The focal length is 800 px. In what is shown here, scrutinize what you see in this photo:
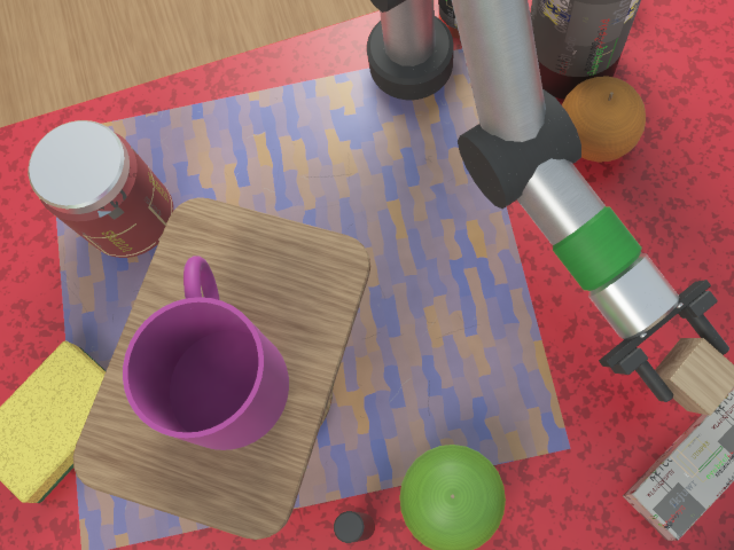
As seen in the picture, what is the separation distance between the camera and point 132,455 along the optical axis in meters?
0.525

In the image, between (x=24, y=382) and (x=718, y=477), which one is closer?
(x=718, y=477)

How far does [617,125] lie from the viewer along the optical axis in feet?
2.140

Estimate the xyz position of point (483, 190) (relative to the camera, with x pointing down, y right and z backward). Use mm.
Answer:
(-63, 87, -588)

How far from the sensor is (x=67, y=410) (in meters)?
0.660

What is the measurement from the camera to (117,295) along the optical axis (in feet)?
2.350

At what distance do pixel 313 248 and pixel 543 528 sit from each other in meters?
0.289

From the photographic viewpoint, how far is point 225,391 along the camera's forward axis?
527 mm

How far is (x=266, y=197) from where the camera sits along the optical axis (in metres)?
0.731

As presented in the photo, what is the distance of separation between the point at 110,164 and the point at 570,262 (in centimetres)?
35.6

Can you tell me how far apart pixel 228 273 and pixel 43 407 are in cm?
22.7

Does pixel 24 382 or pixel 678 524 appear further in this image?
pixel 24 382

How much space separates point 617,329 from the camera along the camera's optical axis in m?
0.558

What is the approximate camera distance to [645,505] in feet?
1.923

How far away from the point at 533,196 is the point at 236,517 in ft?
0.954

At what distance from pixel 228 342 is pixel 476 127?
0.226 m

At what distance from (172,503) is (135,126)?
39.3 centimetres

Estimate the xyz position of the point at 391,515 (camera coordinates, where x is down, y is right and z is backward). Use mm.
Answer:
(193, 20, -638)

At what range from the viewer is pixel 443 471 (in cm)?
57.5

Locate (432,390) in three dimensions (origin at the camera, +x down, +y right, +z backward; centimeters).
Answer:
(9.6, 5.5, -66.3)
